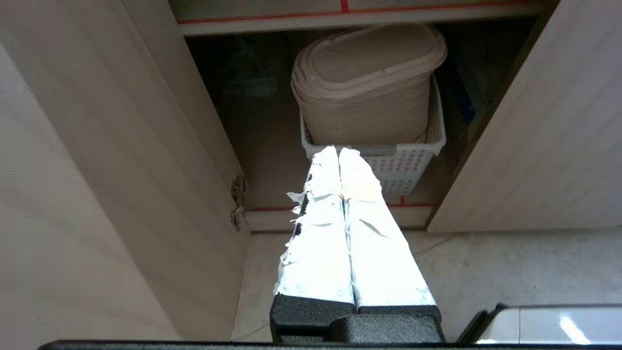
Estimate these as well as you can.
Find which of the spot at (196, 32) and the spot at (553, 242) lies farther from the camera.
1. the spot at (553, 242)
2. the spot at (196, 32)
1
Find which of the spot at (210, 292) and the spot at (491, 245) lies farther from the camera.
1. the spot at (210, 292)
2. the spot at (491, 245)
2
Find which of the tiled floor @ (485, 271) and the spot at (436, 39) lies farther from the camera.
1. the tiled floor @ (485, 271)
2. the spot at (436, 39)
1
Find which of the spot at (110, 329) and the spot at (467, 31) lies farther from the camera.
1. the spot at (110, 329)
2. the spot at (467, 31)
2
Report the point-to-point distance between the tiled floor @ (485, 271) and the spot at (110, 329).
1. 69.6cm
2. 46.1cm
1
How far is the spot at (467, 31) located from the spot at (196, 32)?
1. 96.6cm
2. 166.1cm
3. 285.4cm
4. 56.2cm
4
